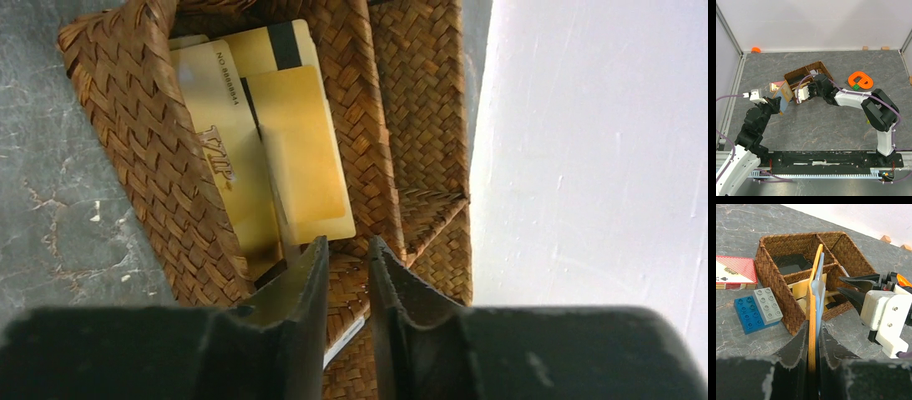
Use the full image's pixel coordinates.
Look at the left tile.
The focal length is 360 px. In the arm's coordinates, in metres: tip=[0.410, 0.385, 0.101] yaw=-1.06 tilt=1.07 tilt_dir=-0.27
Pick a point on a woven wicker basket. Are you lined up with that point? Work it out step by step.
Woven wicker basket: at (158, 158)
Going straight down, the gripper lands at: (246, 216)
Offset right in the picture ~ -0.055 m
Offset up in the picture ~ 0.037 m
Picture right, in the arm's axes = (cos(yaw), sin(yaw)) = (cos(-1.06), sin(-1.06)) = (0.489, -0.872)
Picture up, in the arm's axes = (-sin(yaw), cos(yaw)) = (0.872, 0.489)
Move = offset right * picture right + offset up * picture up = -0.055 * (0.489, -0.872) + 0.037 * (0.872, 0.489) = (0.005, 0.066) m
New position = tip + move = (0.410, 0.385) + (0.005, 0.066) = (0.415, 0.451) m
Distance to move = sqrt(0.005**2 + 0.066**2) = 0.066 m
Lined up (within 0.02 m)? 0.066 >= 0.02, so no
